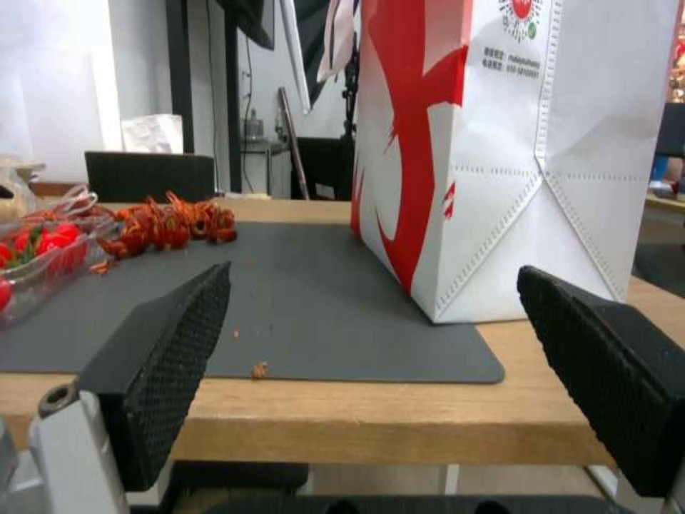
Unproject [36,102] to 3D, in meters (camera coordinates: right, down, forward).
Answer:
(-0.665, -0.250, 0.733)

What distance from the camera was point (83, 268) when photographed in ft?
1.163

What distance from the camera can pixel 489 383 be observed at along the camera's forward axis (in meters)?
0.219

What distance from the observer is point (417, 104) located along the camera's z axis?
11.49 inches

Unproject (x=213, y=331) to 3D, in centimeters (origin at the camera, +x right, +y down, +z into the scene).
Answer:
(-4.1, 1.8, 10.8)

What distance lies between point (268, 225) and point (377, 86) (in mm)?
270

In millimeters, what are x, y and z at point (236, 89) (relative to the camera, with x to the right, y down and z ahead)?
(-423, -491, 1342)

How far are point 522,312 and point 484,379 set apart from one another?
0.335ft

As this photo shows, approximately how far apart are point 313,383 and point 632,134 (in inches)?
12.05

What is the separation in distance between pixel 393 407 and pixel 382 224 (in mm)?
199

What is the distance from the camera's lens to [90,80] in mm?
723

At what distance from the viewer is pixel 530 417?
0.630 feet

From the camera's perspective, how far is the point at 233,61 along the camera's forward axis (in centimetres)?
130.5

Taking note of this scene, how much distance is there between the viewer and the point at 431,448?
7.47 inches

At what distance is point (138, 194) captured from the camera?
71.0cm

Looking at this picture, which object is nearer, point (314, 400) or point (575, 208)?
point (314, 400)

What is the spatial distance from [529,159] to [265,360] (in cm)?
23.4

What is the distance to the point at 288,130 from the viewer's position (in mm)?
2568

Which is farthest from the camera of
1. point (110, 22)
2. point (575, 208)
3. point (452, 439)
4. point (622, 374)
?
point (110, 22)

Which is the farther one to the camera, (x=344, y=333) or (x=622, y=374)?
(x=344, y=333)

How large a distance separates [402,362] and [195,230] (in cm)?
35.6

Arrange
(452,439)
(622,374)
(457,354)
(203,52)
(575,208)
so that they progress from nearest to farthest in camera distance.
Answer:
(622,374)
(452,439)
(457,354)
(575,208)
(203,52)

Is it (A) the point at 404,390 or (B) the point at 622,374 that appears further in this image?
(A) the point at 404,390
